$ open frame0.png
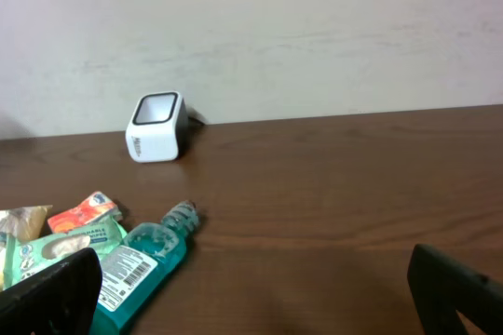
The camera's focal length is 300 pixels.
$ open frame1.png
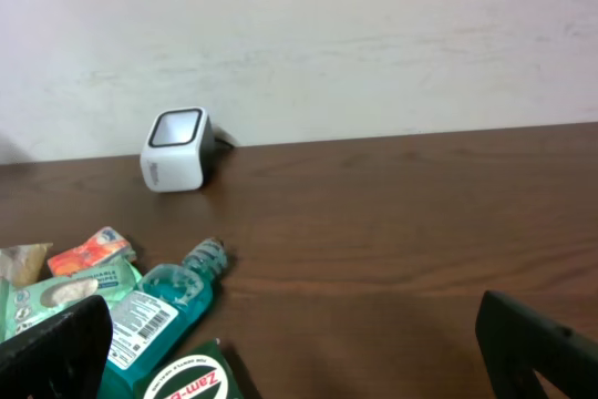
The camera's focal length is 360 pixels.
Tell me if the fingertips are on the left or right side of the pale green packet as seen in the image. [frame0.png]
Right
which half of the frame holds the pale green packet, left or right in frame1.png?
Left
